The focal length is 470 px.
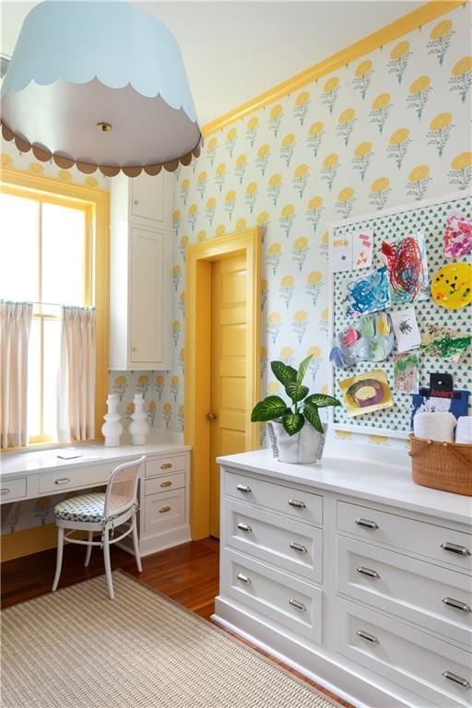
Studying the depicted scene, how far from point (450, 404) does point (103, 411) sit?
8.37ft

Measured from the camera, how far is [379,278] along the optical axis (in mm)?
2428

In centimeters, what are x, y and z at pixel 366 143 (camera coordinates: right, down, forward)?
(69, -112, 253)

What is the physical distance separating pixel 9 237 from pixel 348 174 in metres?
2.31

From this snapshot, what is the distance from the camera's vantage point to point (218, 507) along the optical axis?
362 centimetres

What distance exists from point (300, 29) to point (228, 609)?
10.0 feet

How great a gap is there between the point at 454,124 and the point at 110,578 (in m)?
2.97

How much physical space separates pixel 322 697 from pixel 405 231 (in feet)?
6.87

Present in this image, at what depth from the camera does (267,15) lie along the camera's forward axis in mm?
2369

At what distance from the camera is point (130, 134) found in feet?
6.09

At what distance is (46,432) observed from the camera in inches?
137

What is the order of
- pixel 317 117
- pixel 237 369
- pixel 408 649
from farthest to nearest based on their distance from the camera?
pixel 237 369, pixel 317 117, pixel 408 649

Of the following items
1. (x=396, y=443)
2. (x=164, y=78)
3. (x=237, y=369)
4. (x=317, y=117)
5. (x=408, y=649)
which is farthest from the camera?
(x=237, y=369)

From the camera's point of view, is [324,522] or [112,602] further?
[112,602]

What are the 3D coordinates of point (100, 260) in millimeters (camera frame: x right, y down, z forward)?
(-1053, -724, 3674)

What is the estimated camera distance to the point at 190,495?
360cm

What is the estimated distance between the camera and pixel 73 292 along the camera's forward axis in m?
3.62

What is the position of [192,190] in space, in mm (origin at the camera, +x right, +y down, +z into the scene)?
(-342, -1277, 3703)

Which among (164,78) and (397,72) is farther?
(397,72)

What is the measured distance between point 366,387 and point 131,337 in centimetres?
185

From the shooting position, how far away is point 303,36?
2537 millimetres

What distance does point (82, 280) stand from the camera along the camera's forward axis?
3672 mm
